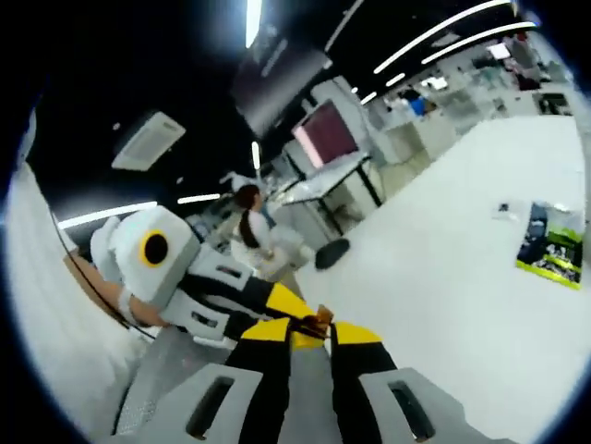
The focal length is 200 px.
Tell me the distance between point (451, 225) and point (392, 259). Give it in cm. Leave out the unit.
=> 12.9
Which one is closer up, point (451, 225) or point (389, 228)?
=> point (451, 225)
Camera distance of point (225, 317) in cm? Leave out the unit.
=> 12.3
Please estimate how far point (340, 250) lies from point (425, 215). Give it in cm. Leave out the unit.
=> 20.8
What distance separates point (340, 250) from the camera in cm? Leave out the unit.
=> 44.1
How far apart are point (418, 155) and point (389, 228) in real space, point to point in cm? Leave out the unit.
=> 338.4
